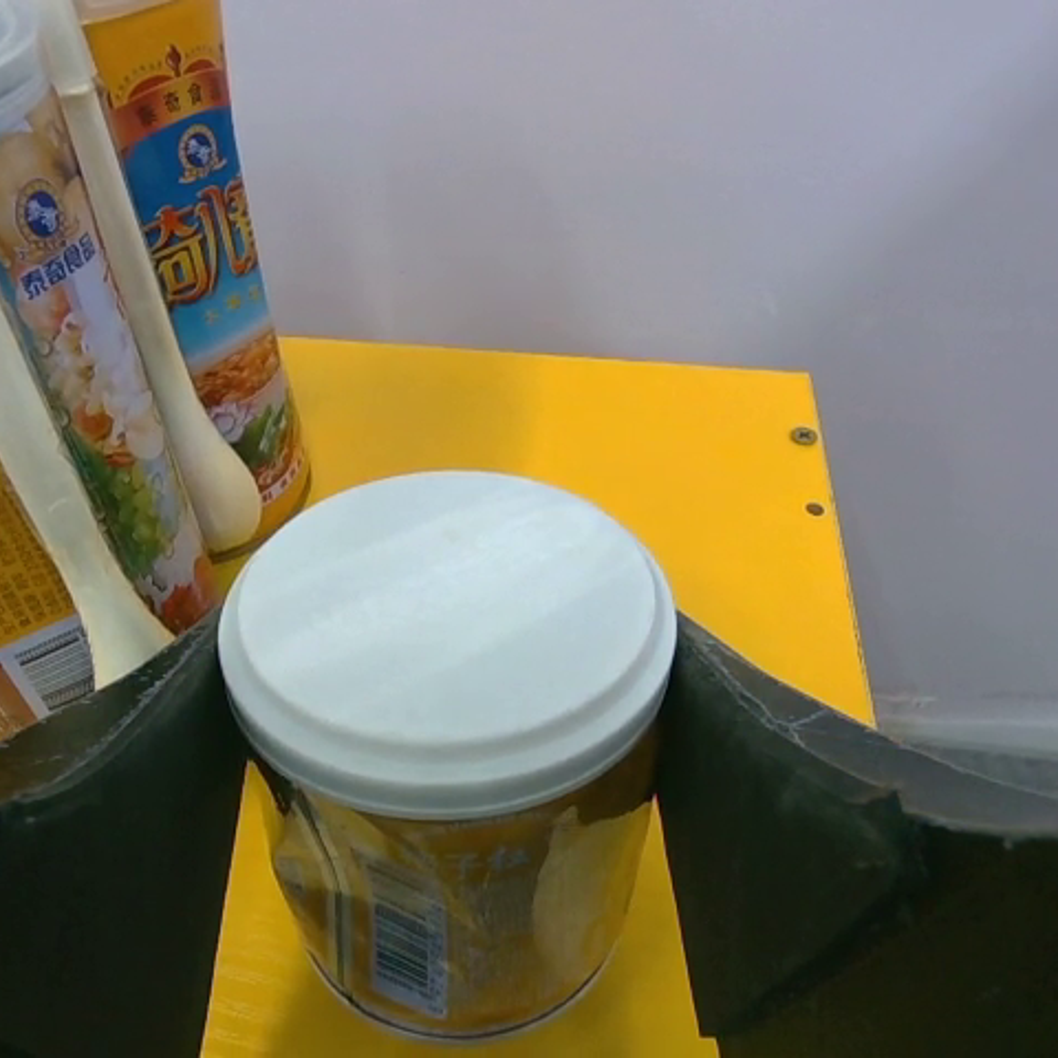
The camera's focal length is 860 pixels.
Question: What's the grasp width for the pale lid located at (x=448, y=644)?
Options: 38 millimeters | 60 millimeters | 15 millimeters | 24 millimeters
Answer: 60 millimeters

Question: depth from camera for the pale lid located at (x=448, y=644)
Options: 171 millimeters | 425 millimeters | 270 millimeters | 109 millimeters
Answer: 109 millimeters

